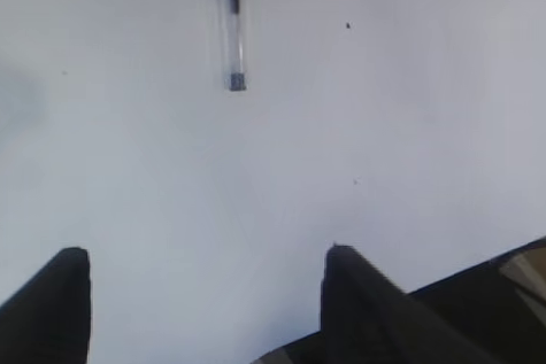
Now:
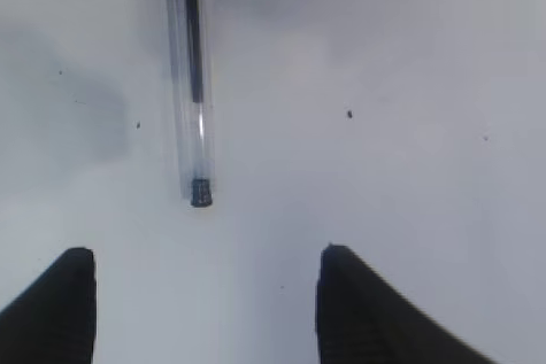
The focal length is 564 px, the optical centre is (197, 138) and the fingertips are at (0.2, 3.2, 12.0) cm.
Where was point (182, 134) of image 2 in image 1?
[224, 39]
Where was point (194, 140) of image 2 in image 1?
[233, 44]
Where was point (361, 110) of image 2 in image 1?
[358, 23]
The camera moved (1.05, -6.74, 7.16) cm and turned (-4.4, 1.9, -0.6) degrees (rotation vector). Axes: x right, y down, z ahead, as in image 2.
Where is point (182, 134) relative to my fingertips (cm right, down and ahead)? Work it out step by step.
Match in image 1: (224, 39)
Lens distortion: small
With the camera's turn undone = (224, 39) rotated by (4.4, -1.9, 0.6) degrees = (207, -6)
Disparity in y = -6 - 134 = -140 px
Pixels from centre = -6 - 138 = -144 px
Depth = (focal length × move down - pixels from centre × move ahead) / disparity = (564 × (-6.74) - (-144) × 7.16) / (-140) = (-3801.36 - (-1031.04)) / (-140) = -2770.32 / (-140) = 19.8 cm
Right of the camera = (x - centre x) × depth / focal length = (182 - 197) × 19.8 / 564 = -0.5 cm
Down from the camera = (y - centre y) × depth / focal length = (134 - 138) × 19.8 / 564 = -0.1 cm
Offset = (right, down, depth) - fingertips = (-0.5, -0.1, 19.8) - (0.2, 3.2, 12.0) = (-0.7, -3.3, 7.8) cm
Between the fingers? no
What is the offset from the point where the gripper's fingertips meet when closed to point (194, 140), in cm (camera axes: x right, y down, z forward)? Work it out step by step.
Match in image 1: (233, 44)
Lens distortion: small
With the camera's turn undone = (233, 44) rotated by (4.4, -1.9, 0.6) degrees = (216, -1)
Disparity in y = -1 - 140 = -141 px
Pixels from centre = -1 - 138 = -139 px
Depth = (focal length × move down - pixels from centre × move ahead) / disparity = (564 × (-6.74) - (-139) × 7.16) / (-141) = (-3801.36 - (-995.24)) / (-141) = -2806.12 / (-141) = 19.9 cm
Right of the camera = (x - centre x) × depth / focal length = (194 - 197) × 19.9 / 564 = -0.1 cm
Down from the camera = (y - centre y) × depth / focal length = (140 - 138) × 19.9 / 564 = 0.1 cm
Offset = (right, down, depth) - fingertips = (-0.1, 0.1, 19.9) - (0.2, 3.2, 12.0) = (-0.3, -3.1, 7.9) cm
Between the fingers? no
